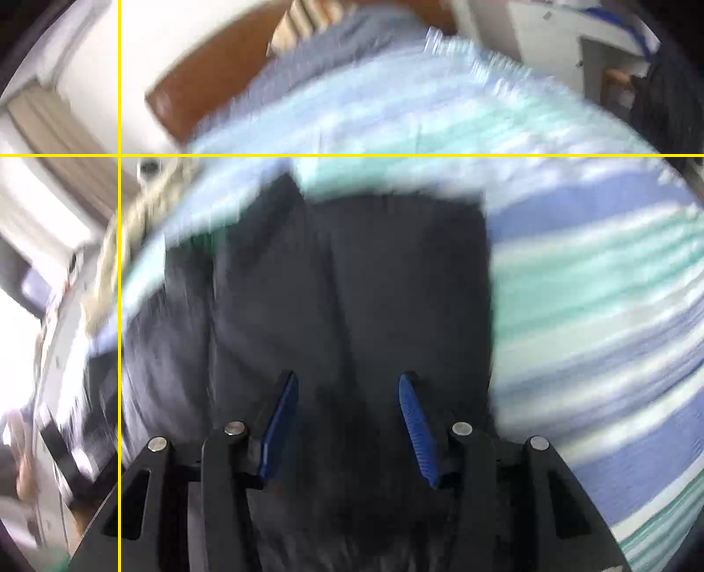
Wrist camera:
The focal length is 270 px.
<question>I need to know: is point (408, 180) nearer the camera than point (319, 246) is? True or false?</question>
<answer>false</answer>
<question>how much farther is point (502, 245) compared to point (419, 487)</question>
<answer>Relative to point (419, 487), point (502, 245) is further back by 6.4 centimetres.</answer>
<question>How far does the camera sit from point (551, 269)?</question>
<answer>Seen from the camera, point (551, 269) lies at a depth of 14.7 centimetres.</answer>
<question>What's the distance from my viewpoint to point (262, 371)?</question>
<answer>The distance between the camera and point (262, 371) comes out to 18.6 centimetres.</answer>
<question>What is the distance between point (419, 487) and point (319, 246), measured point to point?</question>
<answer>The Euclidean distance from point (419, 487) to point (319, 246) measures 18.7 centimetres.</answer>
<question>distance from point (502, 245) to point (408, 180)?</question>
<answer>Straight-line distance, point (502, 245) to point (408, 180): 13.0 centimetres.</answer>
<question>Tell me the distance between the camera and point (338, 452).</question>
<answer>The image puts point (338, 452) at a depth of 13.8 centimetres.</answer>
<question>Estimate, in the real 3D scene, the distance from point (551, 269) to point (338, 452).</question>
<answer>The estimated distance from point (338, 452) to point (551, 269) is 18.0 centimetres.</answer>
